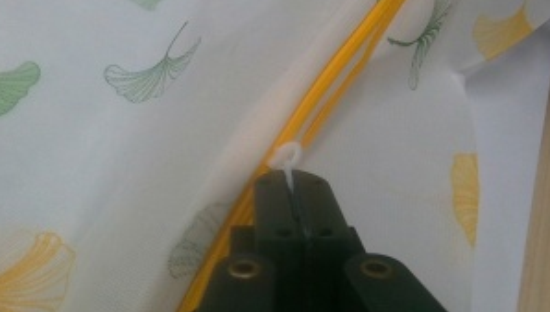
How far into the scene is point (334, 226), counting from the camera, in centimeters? The depth is 8.4 centimeters.
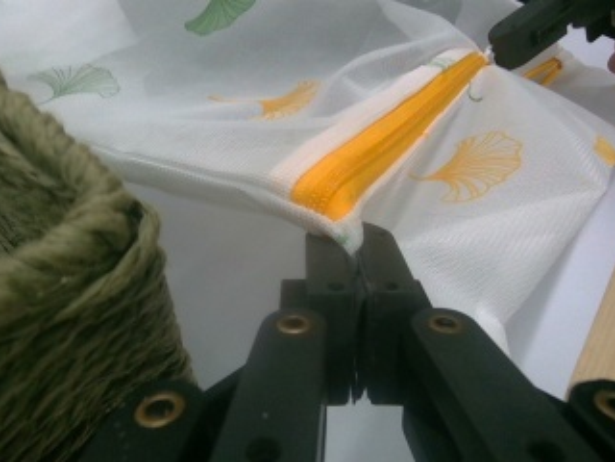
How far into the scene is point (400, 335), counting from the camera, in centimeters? The depth is 7.7 centimeters.
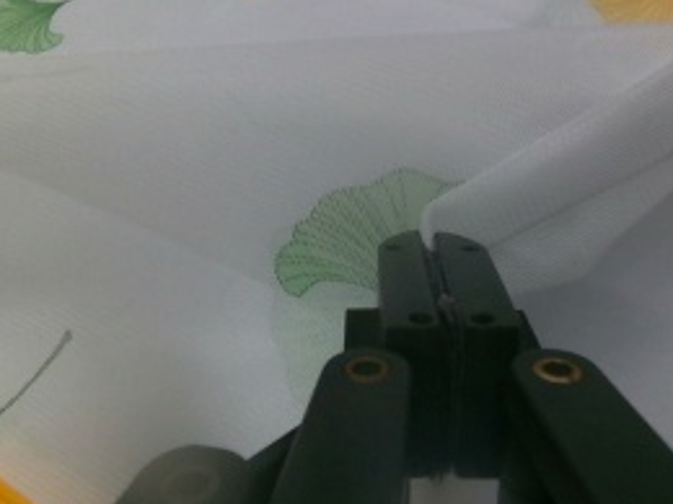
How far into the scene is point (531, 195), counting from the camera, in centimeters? The depth is 11.9 centimeters.
